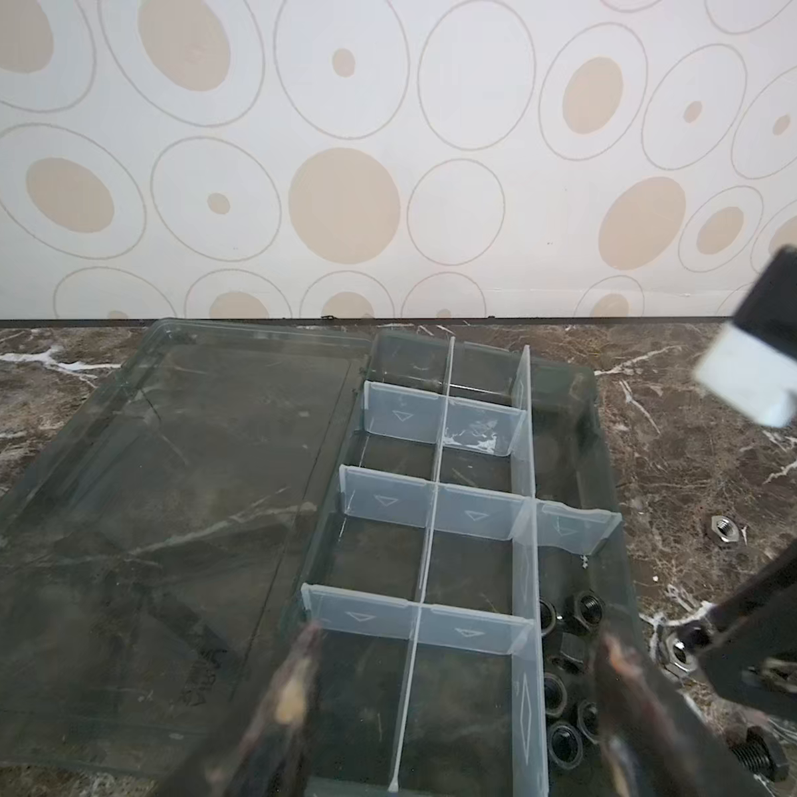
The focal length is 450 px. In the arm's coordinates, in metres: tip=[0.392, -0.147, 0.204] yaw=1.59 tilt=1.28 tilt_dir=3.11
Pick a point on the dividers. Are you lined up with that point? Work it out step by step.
Dividers: pixel (399, 417)
Spot straight below the gripper: (400, 777)
Gap right in the picture ≈ -0.018 m
Gap up in the picture ≈ 0.213 m
Picture right, in the arm's axes = (cos(yaw), sin(yaw)) = (cos(1.59), sin(1.59)) = (-0.019, 1.000)
Picture up, in the arm's axes = (-sin(yaw), cos(yaw)) = (-1.000, -0.019)
Move = gap right × picture right + gap up × picture up = -0.018 × (-0.019, 1.000) + 0.213 × (-1.000, -0.019) = (-0.213, -0.022) m
Target = tip + move = (0.392, -0.147) + (-0.213, -0.022) = (0.179, -0.169) m
Length of the move = √((-0.213)² + (-0.022)²) = 0.214 m
Lined up (within 0.02 m)? 0.214 ≥ 0.02, so no
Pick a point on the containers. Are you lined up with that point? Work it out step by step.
Containers: pixel (466, 566)
Spot straight below the gripper: (400, 777)
Gap right in the picture ≈ 0.039 m
Gap up in the picture ≈ 0.115 m
Picture right, in the arm's axes = (cos(yaw), sin(yaw)) = (cos(1.59), sin(1.59)) = (-0.019, 1.000)
Picture up, in the arm's axes = (-sin(yaw), cos(yaw)) = (-1.000, -0.019)
Move = gap right × picture right + gap up × picture up = 0.039 × (-0.019, 1.000) + 0.115 × (-1.000, -0.019) = (-0.116, 0.037) m
Target = tip + move = (0.392, -0.147) + (-0.116, 0.037) = (0.276, -0.110) m
Length of the move = √((-0.116)² + 0.037²) = 0.122 m
Lined up (within 0.02 m)? 0.122 ≥ 0.02, so no
